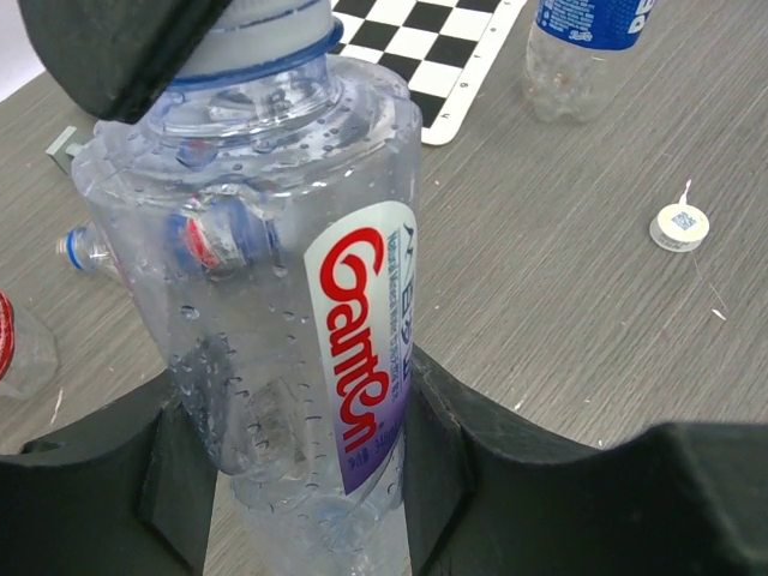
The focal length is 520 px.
**Question:** The white cap located at (678, 228) would linger in the frame longest under a pan in which direction, left or right?
**Answer:** Right

**Question:** From the viewpoint of someone looking back toward the camera, is the white cap located at (678, 228) on their left or right?
**Answer:** Left

